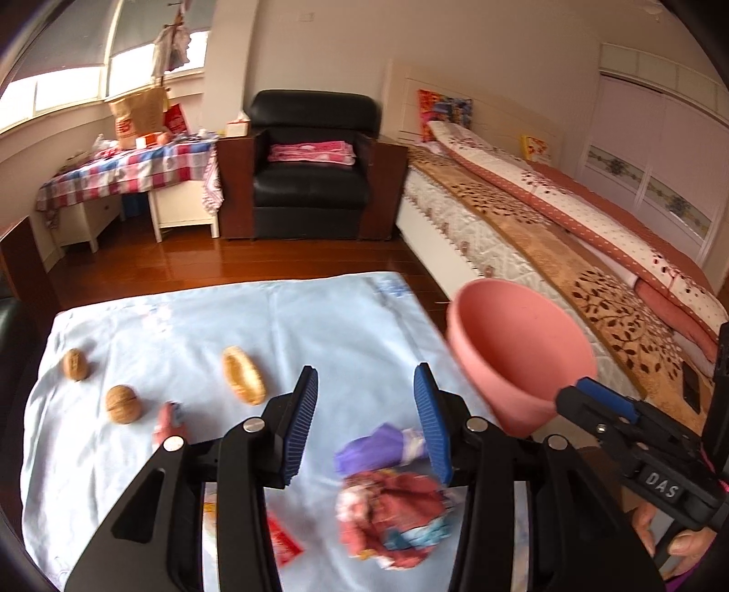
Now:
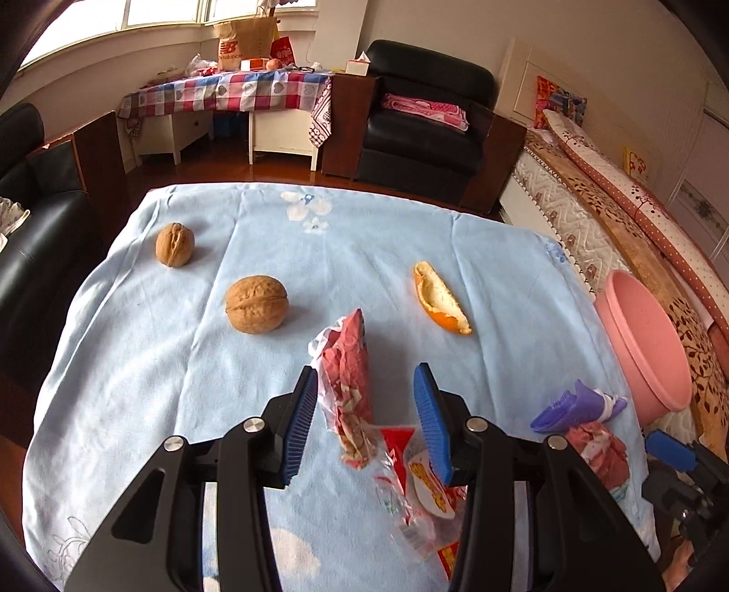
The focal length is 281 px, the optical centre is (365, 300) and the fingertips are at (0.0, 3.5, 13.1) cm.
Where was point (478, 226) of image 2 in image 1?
[298, 291]
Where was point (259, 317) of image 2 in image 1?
[122, 414]
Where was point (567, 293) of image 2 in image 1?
[396, 330]
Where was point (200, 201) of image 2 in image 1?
[88, 325]
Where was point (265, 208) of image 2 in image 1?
[129, 322]
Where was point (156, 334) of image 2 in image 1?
[76, 430]
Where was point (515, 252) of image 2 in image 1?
[339, 306]
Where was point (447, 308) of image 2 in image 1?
[248, 383]
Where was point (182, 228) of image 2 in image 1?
[77, 353]
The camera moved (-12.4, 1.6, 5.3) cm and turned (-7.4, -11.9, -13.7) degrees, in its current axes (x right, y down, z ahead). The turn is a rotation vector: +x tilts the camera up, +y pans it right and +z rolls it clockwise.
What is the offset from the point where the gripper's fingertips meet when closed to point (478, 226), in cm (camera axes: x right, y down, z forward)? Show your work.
Same point in image 1: (298, 291)
Lens distortion: too large to triangulate
Depth by eye ≈ 27.9 cm
Right of the camera ≈ 12.2 cm
Down from the camera ≈ -8.0 cm
Offset = (right, down, depth) − fingertips = (12.2, -8.0, 27.9) − (0.0, 3.5, 13.1) = (12.2, -11.5, 14.8) cm
If I closed now, would that point be between the fingertips? no
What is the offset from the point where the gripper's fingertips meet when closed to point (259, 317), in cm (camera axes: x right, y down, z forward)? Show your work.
Same point in image 1: (122, 414)
Lens distortion: too large to triangulate
Depth by eye ≈ 15.1 cm
Right of the camera ≈ -6.0 cm
Down from the camera ≈ 1.0 cm
Offset = (right, down, depth) − fingertips = (-6.0, 1.0, 15.1) − (0.0, 3.5, 13.1) = (-6.0, -2.5, 2.0) cm
If I closed now, would that point be between the fingertips? no
